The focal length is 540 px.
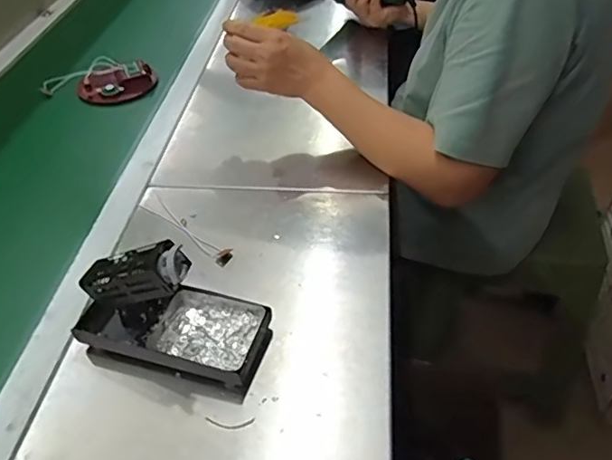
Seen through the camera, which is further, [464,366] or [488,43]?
[464,366]

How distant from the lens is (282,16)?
1.02 meters

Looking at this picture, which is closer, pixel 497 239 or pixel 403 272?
pixel 497 239

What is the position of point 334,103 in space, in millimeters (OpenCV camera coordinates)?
(36, -155, 663)

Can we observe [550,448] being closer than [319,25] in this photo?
No

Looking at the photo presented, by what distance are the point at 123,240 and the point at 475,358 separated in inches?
33.69

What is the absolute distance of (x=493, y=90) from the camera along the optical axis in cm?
56.9

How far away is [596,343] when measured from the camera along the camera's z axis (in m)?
1.20

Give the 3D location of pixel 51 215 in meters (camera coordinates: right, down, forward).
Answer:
(-0.414, -0.024, 0.881)

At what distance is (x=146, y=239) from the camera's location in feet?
1.98

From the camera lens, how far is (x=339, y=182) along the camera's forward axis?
665 mm

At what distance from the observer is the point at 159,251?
433 millimetres

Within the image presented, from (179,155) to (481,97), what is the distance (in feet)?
1.29

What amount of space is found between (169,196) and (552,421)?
1004mm

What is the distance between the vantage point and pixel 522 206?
785 mm

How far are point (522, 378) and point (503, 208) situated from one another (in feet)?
1.87

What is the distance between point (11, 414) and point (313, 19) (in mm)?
838

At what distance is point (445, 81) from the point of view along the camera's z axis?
2.002 ft

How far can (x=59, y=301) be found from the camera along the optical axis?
21.14 inches

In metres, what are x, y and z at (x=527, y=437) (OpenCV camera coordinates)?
(0.490, 0.459, 1.172)

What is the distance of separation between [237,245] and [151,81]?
16.20 inches

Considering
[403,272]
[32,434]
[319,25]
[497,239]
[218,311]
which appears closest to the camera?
[32,434]

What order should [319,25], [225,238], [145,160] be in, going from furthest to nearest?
[319,25] > [145,160] > [225,238]
